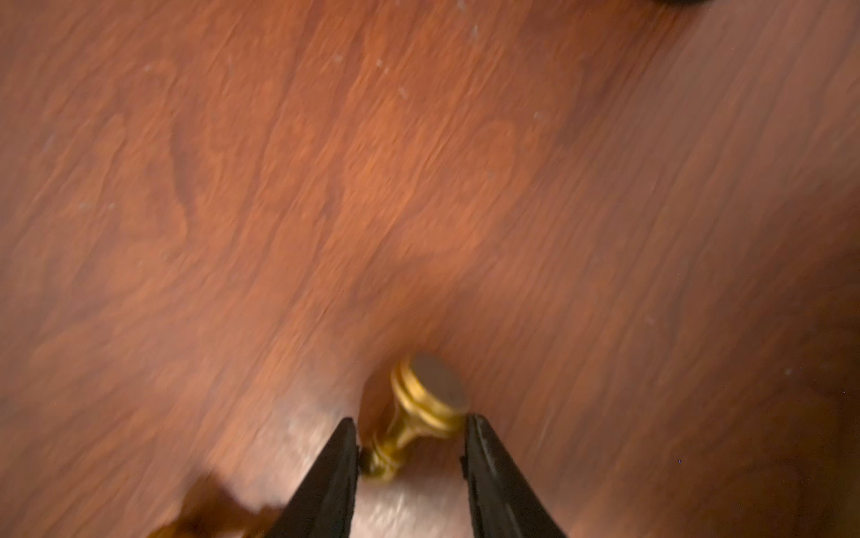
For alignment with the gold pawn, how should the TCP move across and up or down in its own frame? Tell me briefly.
0.3 cm right and 1.6 cm up, then it's aligned.
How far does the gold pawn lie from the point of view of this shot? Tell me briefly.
About 8.7 cm from the camera.
